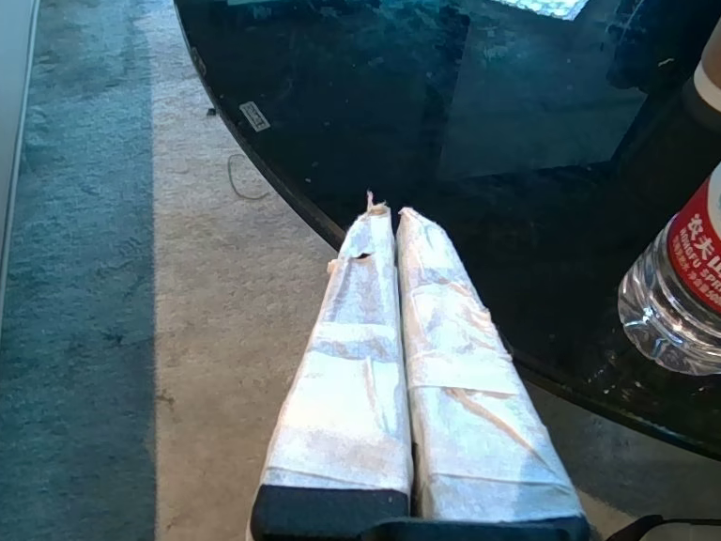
1. Pick the nearer of the surface at <667, 534> and the surface at <125, 265>.
the surface at <667, 534>
2. For this image, determine the depth of the surface at <658, 270>.
268 mm
3. Tell me how far into the scene the surface at <314, 123> sits, measured from the camera.
372 mm
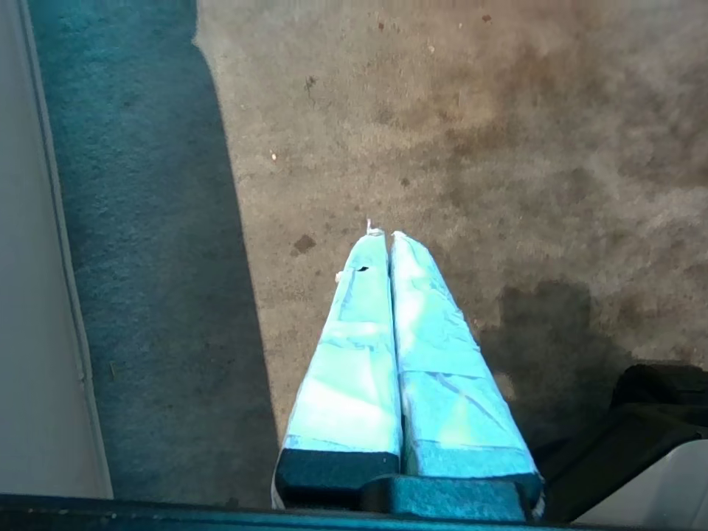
4. Pick the nearer of the surface at <631, 484> and the surface at <650, 377>.
the surface at <631, 484>
5. For this image, determine the depth of the surface at <137, 123>.
563 mm
6. Tell me how far into the scene the surface at <209, 201> sits, measured from the camera.
566 mm
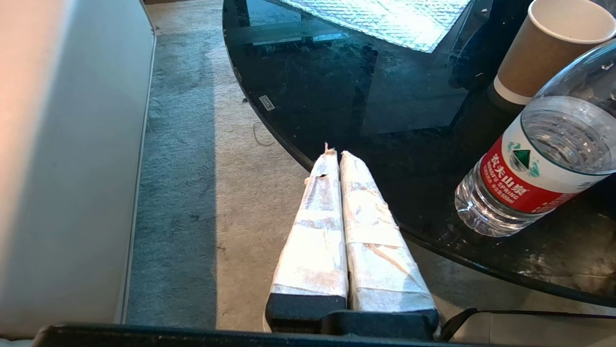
7. Pick the nearer of the surface at <87, 145> and the surface at <547, 308>.
the surface at <87, 145>
8. For this image, determine the depth of the surface at <508, 28>.
443 mm
9. Tell me how far into the scene the surface at <573, 85> sits, measured from the camera.
171 mm
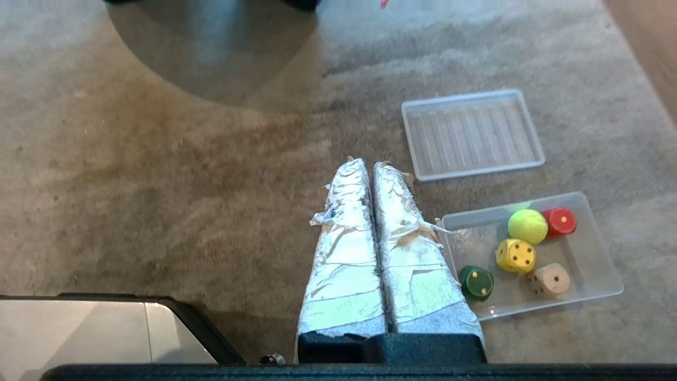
10. Pick the nearer of the surface at <71, 288> and the surface at <636, 98>.
the surface at <71, 288>
11. For this image, determine the depth of the surface at <522, 307>.
620 mm
12. Tell me how far into the scene the surface at <215, 261> sits, measured from the camera.
663 mm
